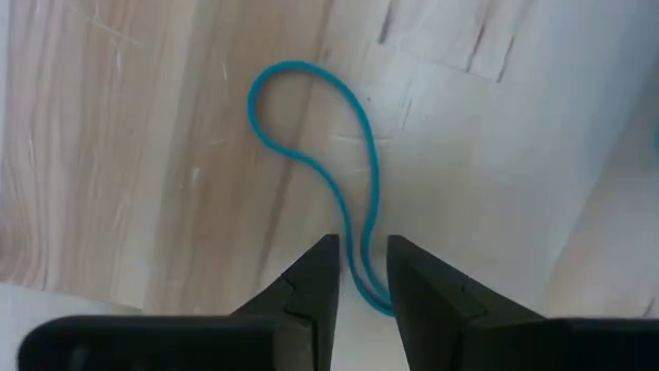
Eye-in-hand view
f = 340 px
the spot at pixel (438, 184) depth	10 centimeters
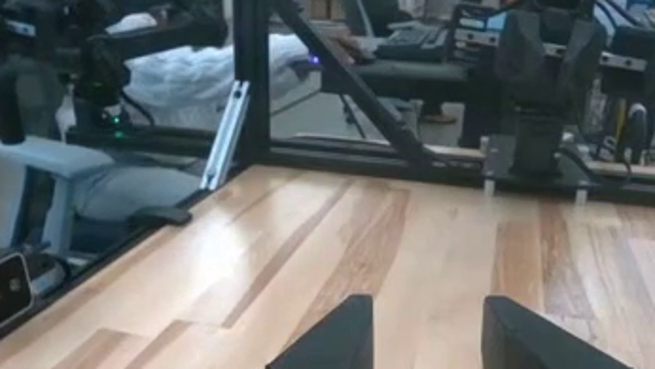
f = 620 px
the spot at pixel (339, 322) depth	9 centimeters
